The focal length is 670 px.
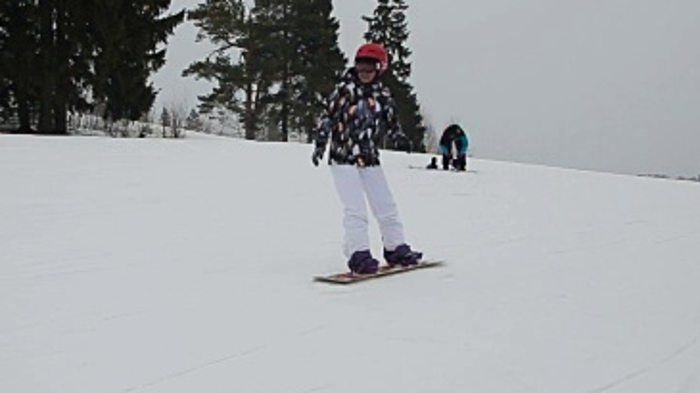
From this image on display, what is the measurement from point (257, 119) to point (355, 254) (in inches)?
1434

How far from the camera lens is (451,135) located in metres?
17.0

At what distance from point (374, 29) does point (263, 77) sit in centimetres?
1218

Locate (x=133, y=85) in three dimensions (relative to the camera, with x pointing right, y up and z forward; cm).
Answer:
(-818, 421, 2464)

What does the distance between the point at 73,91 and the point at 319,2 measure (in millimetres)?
25739

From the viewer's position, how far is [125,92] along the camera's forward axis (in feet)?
80.0

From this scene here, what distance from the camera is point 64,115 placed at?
23.4m

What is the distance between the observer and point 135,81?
24721mm

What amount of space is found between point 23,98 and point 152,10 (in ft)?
20.1

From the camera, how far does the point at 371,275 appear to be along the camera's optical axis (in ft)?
19.8

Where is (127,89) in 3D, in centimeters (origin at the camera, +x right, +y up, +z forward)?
(-834, 404, 2443)

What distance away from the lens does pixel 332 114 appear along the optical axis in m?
6.19

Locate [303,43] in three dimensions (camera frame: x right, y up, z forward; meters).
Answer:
(-3.07, 9.75, 43.35)

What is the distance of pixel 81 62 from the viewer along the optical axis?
22.9 m

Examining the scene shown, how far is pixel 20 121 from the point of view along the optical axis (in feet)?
78.2

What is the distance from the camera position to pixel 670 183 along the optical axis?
18199 mm
